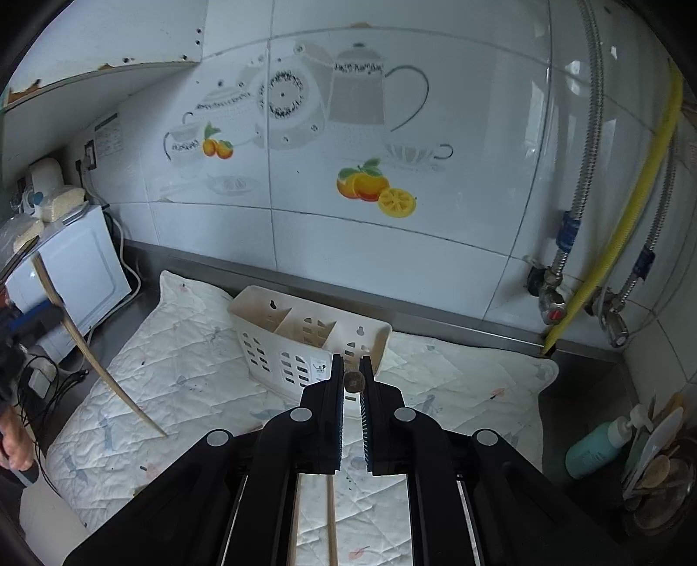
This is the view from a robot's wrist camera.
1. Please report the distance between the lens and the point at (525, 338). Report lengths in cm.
33.8 cm
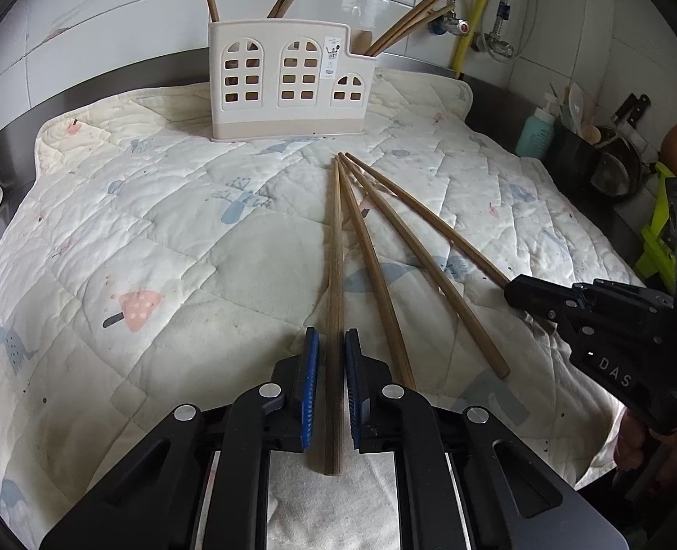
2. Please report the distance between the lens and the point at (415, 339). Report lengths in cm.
13.4 cm
